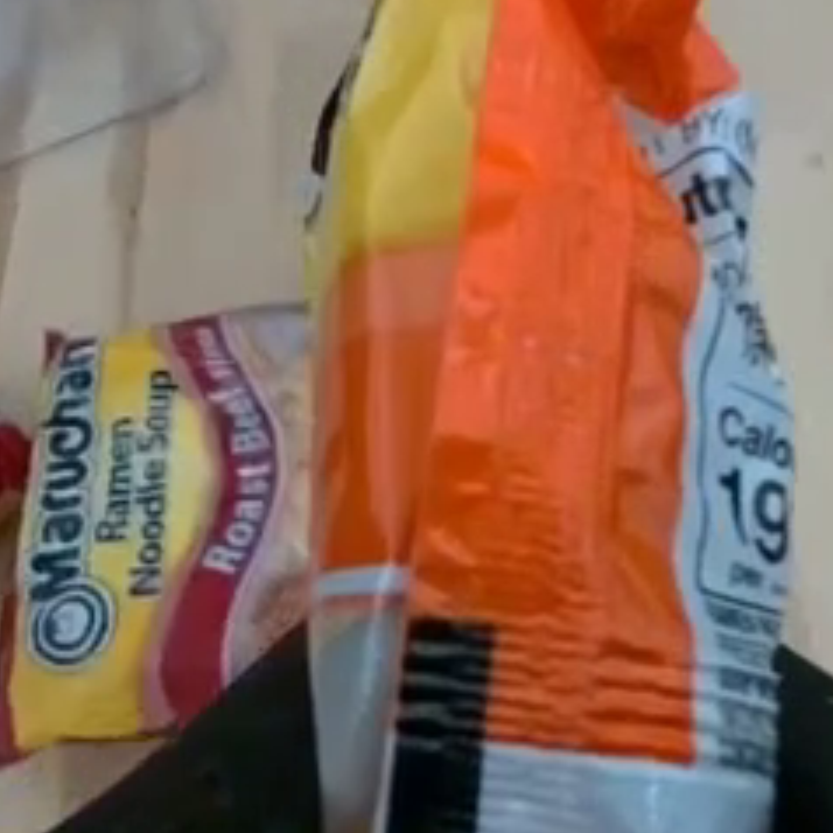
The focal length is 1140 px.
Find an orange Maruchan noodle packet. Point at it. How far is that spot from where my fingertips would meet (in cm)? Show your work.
Where the fingertips would meet: at (491, 639), depth ≈ 10.9 cm
Orange Maruchan noodle packet: at (551, 390), depth ≈ 7.1 cm
Ahead = object depth - fingertip depth = 7.1 - 10.9 = -3.8 cm
Right of the fingertips ≈ 0.0 cm
Down from the fingertips ≈ -2.2 cm
Distance = √(ahead² + right² + down²) = √((-3.8)² + 0.0² + (-2.2)²) = 4.4 cm
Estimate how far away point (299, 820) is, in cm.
6.5
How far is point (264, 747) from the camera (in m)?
0.073
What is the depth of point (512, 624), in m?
0.066
